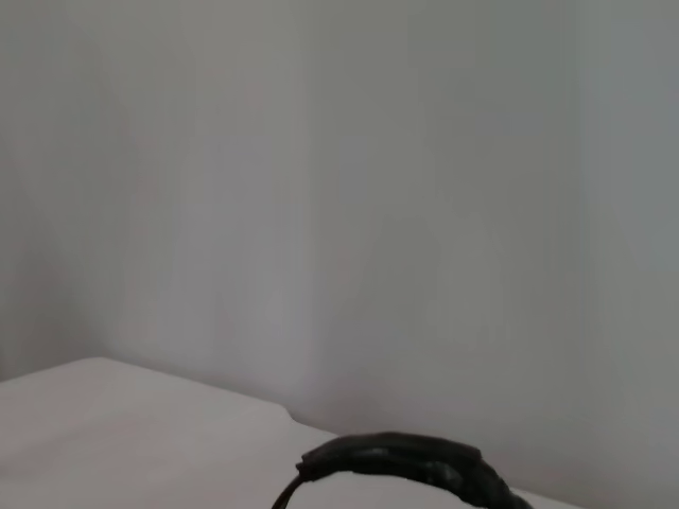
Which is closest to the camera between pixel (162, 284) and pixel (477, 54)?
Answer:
Closer: pixel (477, 54)
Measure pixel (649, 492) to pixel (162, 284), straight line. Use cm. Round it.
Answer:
Around 59 cm.
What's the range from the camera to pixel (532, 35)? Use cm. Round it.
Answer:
Maybe 46 cm.
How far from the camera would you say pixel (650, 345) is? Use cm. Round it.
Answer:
I'd estimate 44 cm.
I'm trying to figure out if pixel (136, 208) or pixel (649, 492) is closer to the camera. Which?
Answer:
Pretty sure it's pixel (649, 492).
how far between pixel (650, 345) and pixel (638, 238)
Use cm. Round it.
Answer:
It's about 7 cm.
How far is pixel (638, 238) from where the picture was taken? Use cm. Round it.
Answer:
Its depth is about 44 cm.
